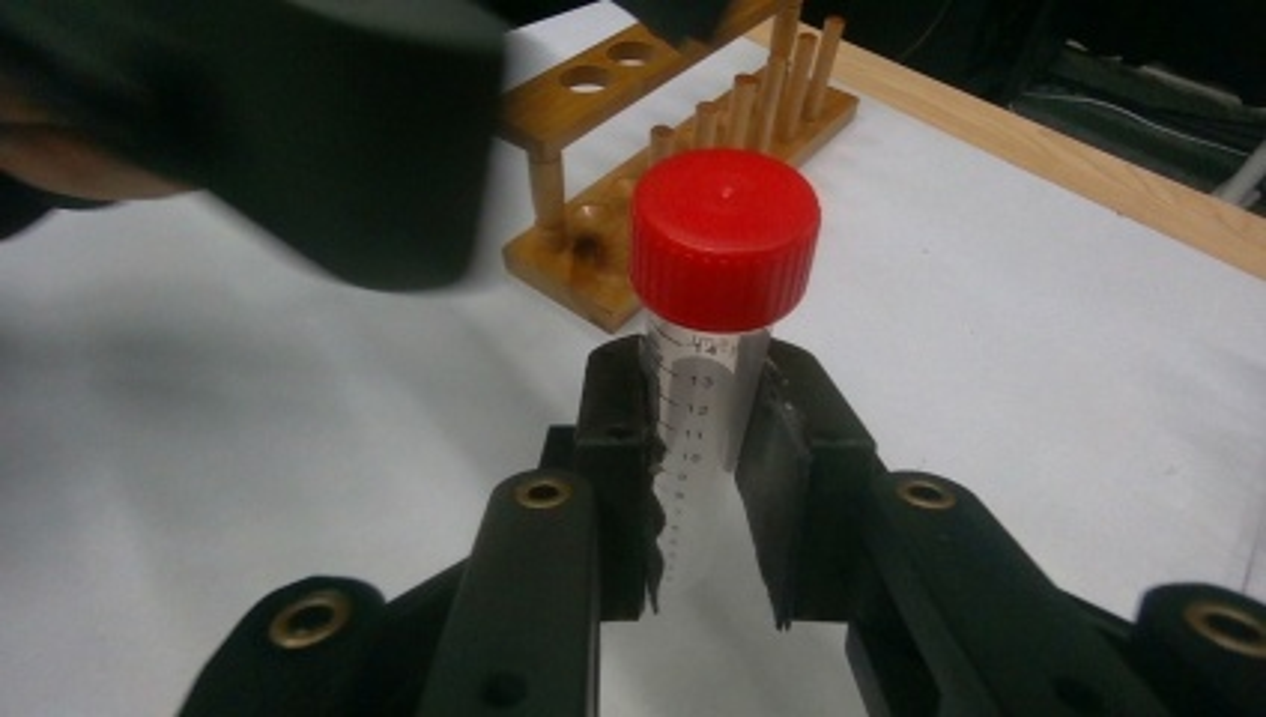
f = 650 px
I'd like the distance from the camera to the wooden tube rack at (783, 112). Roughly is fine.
Somewhere near 35 centimetres.
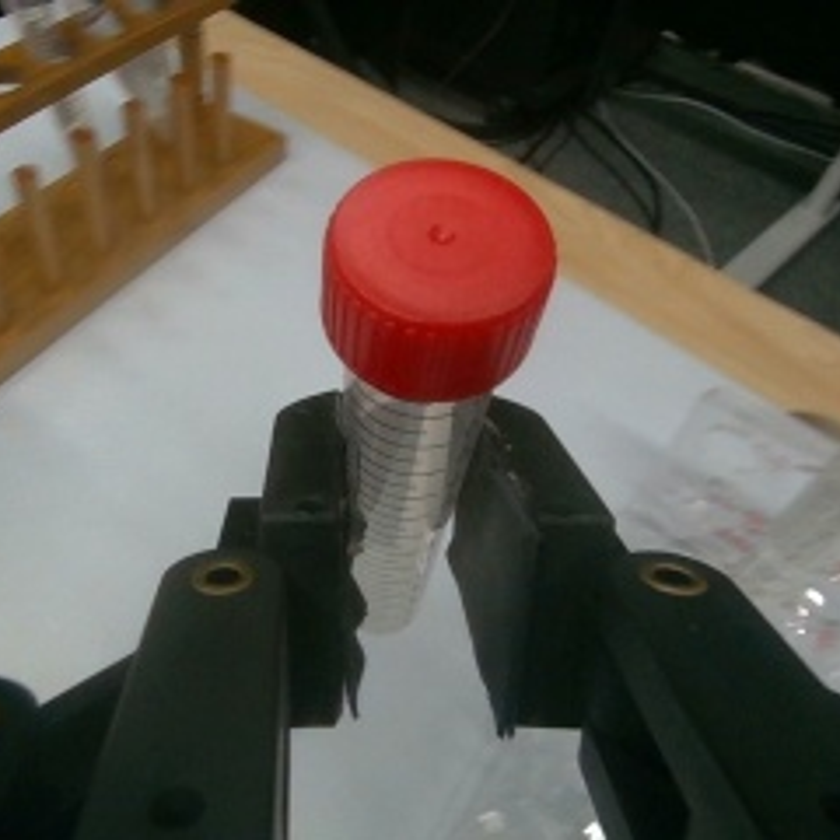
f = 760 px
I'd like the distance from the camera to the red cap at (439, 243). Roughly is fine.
Somewhere near 5 centimetres.
